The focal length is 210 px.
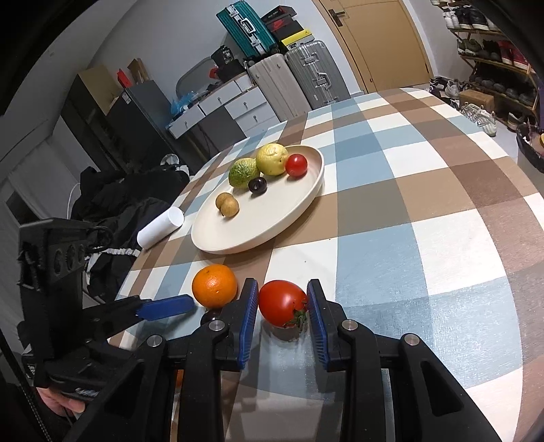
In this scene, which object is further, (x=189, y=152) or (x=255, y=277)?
(x=189, y=152)

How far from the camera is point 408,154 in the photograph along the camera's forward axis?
205 mm

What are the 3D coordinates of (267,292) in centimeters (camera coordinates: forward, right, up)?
(12.9, -0.9, -3.6)

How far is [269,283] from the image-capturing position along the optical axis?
13.6cm

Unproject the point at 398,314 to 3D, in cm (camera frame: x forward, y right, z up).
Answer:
(11.1, 7.5, -5.0)

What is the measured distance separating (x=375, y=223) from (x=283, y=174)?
0.562ft

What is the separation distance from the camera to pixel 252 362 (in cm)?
13.5

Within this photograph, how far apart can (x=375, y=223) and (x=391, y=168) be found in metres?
0.086

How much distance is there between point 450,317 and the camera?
90mm

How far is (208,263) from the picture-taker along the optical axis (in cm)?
25.0

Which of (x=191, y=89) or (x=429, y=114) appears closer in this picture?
(x=429, y=114)

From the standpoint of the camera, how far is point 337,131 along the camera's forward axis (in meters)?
0.335

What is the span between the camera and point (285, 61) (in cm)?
126.4

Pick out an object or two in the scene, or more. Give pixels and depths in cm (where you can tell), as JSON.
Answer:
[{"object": "red tomato", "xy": [283, 303], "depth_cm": 12.1}, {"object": "black box", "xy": [283, 22]}, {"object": "white roll", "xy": [160, 227], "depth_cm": 36.7}]

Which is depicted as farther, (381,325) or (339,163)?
(339,163)

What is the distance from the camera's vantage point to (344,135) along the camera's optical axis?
310 millimetres

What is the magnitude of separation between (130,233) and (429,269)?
2.764ft

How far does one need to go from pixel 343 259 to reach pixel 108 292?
94.9 cm
